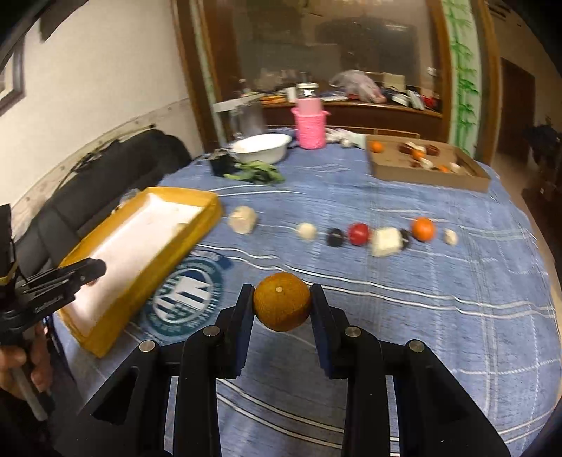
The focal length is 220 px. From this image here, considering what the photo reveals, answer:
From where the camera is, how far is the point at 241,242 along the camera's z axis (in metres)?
0.30

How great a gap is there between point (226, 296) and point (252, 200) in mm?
196

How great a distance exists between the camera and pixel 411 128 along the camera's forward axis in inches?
27.89

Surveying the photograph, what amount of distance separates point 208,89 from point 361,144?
1255 millimetres

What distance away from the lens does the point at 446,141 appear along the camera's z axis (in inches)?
26.12

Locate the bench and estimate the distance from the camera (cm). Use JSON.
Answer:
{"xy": [439, 299], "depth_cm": 18.3}

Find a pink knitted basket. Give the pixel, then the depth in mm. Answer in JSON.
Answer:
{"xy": [310, 127], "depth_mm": 512}

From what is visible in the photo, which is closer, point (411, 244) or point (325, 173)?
point (411, 244)

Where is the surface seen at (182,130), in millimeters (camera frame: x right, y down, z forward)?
(-744, -799, 1401)

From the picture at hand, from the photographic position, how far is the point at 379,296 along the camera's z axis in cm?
20.7

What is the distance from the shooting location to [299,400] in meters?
0.14

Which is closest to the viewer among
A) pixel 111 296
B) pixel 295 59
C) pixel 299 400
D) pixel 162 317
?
pixel 299 400

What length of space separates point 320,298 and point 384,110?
92.6 centimetres

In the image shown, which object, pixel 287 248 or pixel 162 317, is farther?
pixel 287 248

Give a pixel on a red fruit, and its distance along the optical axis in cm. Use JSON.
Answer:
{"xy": [359, 233], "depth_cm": 25.6}

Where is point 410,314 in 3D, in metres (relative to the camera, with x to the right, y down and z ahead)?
(0.135, 0.082, 0.181)

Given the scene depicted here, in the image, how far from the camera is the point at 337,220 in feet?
1.01

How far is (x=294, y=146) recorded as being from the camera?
584 mm

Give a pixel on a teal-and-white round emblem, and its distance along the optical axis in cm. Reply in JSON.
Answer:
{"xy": [186, 295], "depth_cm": 24.3}

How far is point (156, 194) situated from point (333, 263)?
406 millimetres

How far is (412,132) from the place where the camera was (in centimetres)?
71.8

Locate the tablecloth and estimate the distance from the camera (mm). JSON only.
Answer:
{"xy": [422, 299], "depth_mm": 190}

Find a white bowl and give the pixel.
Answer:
(262, 148)
